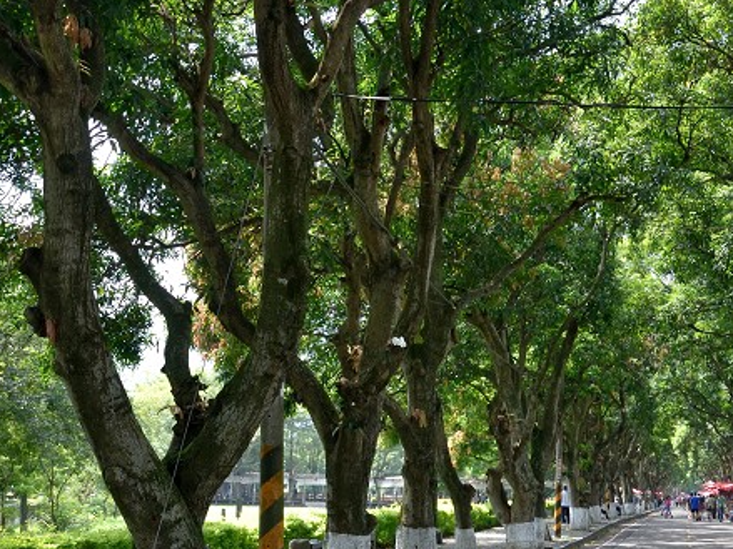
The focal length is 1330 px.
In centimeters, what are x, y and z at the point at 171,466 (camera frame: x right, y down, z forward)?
(-184, 183, 1291)

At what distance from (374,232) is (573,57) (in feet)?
12.0

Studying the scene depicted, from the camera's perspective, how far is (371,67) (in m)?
20.2

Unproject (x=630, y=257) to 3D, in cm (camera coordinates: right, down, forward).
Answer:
(729, -47, 3612)

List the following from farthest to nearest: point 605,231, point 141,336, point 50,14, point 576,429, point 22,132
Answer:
point 576,429 → point 605,231 → point 141,336 → point 22,132 → point 50,14

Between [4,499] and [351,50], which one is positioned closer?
[351,50]

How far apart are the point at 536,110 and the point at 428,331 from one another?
5.34 m

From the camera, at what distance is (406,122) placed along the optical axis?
2185cm

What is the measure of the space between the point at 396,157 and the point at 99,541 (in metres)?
7.72

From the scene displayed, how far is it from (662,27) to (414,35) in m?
4.45

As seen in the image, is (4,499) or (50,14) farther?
(4,499)

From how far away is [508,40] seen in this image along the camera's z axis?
655 inches

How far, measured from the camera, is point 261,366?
13.0 m

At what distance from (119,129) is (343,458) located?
555cm

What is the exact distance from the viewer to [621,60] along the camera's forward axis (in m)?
20.2

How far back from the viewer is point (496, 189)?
25600 mm

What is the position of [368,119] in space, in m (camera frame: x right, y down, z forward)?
(0.05, -2.48, 21.35)

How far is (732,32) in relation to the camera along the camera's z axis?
2045 cm

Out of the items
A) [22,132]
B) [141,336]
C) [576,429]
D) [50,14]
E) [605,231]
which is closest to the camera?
[50,14]

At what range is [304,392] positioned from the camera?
19008mm

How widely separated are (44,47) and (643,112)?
13.1 metres

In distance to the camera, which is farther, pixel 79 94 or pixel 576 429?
pixel 576 429

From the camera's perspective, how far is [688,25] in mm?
20794
